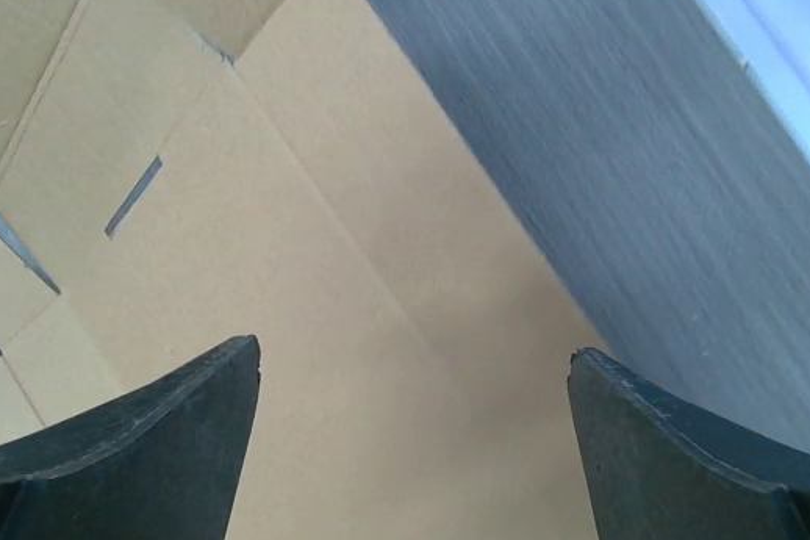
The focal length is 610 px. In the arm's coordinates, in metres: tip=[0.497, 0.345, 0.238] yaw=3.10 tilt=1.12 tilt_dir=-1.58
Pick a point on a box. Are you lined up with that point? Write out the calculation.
Box: pixel (311, 210)
Going straight down, the gripper lands at: (442, 400)
Gap right in the image ~ -0.046 m
Gap up in the image ~ 0.065 m
Image right, in the arm's axes = (cos(yaw), sin(yaw)) = (cos(3.10), sin(3.10)) = (-0.999, 0.042)
Image up, in the arm's axes = (-sin(yaw), cos(yaw)) = (-0.042, -0.999)
Move = gap right * image right + gap up * image up = -0.046 * (-0.999, 0.042) + 0.065 * (-0.042, -0.999) = (0.043, -0.067) m
New position = tip + move = (0.497, 0.345) + (0.043, -0.067) = (0.540, 0.278) m
Length of the move = sqrt(0.043**2 + (-0.067)**2) = 0.080 m
Lined up (within 0.02 m)? 0.080 >= 0.02, so no
